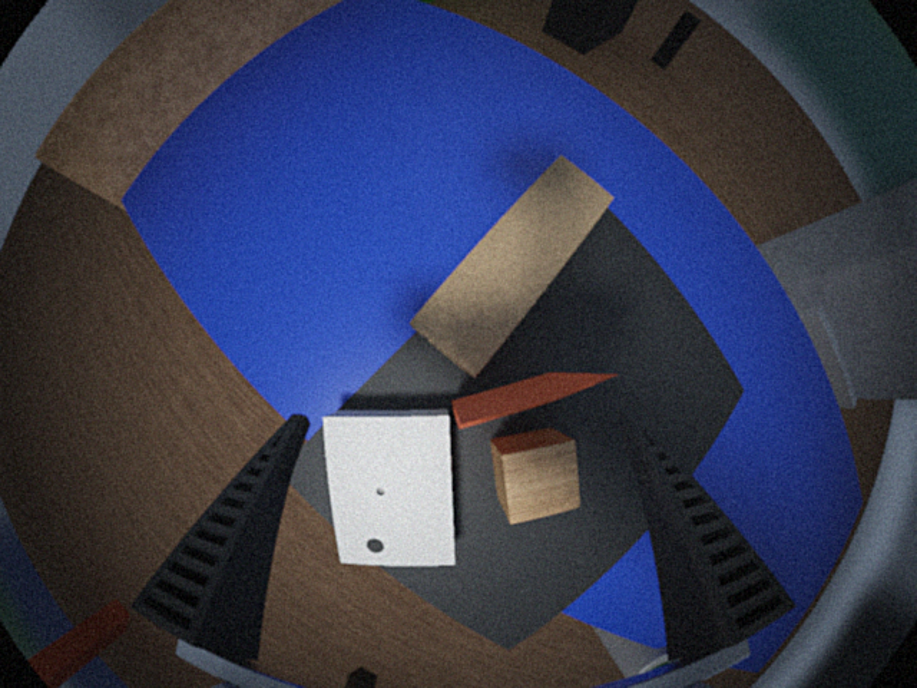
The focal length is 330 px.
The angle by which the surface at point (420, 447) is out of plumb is 90°.
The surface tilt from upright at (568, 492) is 90°.
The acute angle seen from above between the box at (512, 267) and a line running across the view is 51°.
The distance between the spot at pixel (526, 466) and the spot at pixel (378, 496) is 12 cm.
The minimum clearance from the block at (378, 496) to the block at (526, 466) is 4 cm.
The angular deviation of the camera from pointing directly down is 5°.
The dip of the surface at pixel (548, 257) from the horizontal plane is 0°.
